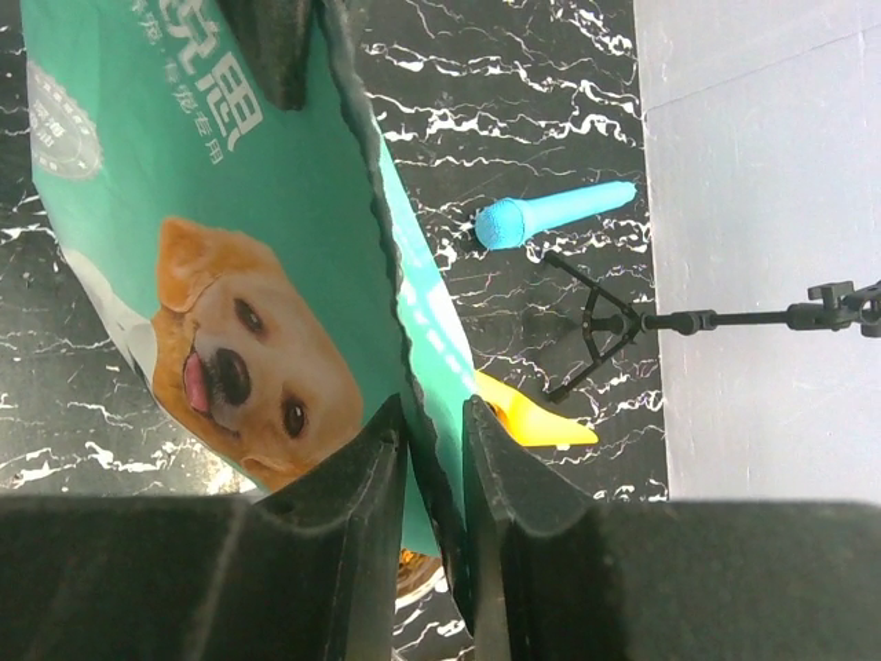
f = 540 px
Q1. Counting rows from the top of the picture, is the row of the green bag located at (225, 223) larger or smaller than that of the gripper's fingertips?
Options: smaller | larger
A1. smaller

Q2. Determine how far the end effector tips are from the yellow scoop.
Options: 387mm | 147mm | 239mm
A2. 387mm

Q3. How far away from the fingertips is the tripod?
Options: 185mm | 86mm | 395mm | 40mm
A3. 395mm

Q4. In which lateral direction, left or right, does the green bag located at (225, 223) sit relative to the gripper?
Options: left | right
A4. left

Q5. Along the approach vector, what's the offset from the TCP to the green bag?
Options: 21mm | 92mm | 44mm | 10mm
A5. 44mm

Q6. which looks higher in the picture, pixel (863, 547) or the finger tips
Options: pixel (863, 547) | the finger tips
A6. the finger tips

